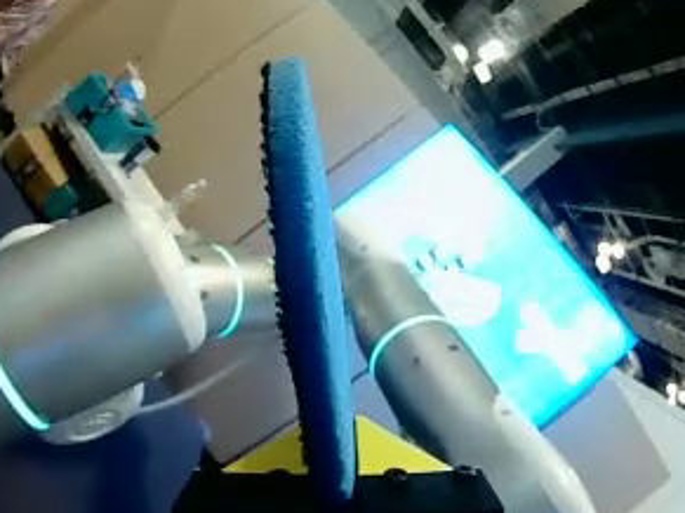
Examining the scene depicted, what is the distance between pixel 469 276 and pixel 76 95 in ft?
5.219

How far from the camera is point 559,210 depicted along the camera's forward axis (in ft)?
23.524

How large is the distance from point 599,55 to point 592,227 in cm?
297.9

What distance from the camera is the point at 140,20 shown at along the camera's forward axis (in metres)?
2.271

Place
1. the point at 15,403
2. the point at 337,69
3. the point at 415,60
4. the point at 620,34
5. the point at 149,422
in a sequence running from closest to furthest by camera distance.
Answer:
1. the point at 15,403
2. the point at 149,422
3. the point at 337,69
4. the point at 620,34
5. the point at 415,60

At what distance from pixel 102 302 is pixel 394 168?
5.317 feet

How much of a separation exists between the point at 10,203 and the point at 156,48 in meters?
1.730

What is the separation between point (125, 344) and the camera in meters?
0.227

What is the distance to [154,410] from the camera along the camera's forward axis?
3.025ft

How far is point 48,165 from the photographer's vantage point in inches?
64.40

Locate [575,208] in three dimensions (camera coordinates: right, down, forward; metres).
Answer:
(3.468, -0.685, 6.832)

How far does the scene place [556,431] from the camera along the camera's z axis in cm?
207.8

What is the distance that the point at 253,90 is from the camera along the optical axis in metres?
2.245

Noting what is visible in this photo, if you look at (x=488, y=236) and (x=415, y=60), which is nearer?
(x=488, y=236)

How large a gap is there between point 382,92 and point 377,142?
0.781 feet

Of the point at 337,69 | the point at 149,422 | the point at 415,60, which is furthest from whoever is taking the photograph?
the point at 415,60

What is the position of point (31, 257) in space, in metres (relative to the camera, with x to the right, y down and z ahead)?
(-0.155, 0.003, 0.215)

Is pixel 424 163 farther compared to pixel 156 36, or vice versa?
pixel 156 36

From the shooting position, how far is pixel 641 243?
593.9 centimetres

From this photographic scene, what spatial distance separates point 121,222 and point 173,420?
85.0 centimetres

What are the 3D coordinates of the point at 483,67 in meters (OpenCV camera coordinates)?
(1.935, -2.573, 6.274)

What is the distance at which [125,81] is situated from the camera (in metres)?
1.782
